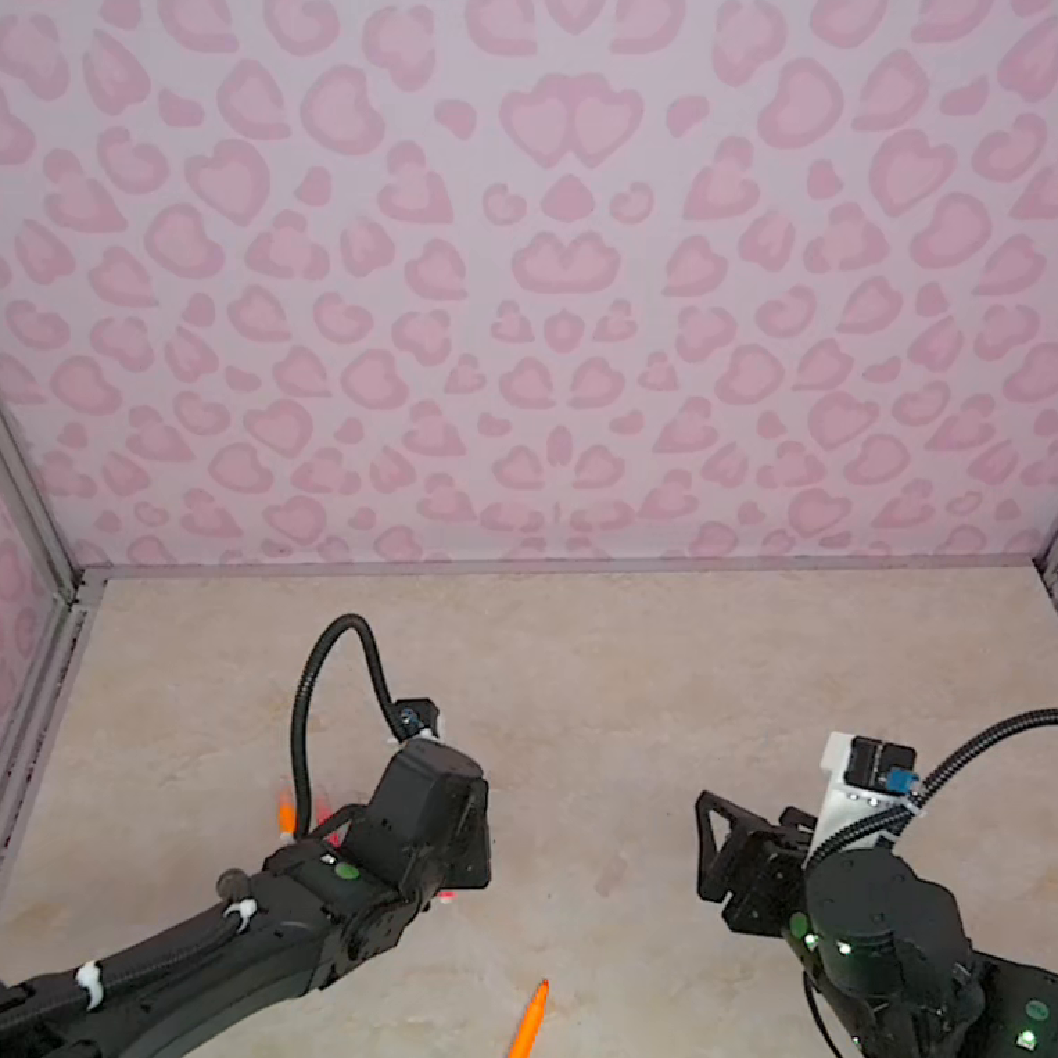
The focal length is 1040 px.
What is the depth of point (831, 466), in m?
1.16
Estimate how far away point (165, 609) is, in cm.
120.6
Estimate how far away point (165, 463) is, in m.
1.15
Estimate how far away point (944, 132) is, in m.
0.90
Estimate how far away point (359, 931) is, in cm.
62.4
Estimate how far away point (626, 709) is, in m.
1.10
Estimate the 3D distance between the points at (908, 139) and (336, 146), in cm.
49.8
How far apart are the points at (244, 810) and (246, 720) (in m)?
0.11
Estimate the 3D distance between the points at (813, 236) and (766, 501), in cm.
32.3
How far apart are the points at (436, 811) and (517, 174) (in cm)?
58.4
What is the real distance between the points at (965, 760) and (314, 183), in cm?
72.7
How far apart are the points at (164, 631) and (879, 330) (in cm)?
83.4
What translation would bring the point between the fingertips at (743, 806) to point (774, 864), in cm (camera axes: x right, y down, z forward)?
-0.6, 2.0, -10.8
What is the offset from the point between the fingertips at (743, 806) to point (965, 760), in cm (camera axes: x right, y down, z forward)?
9.8, -4.6, -13.6
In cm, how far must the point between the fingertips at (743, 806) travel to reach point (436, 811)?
22.3
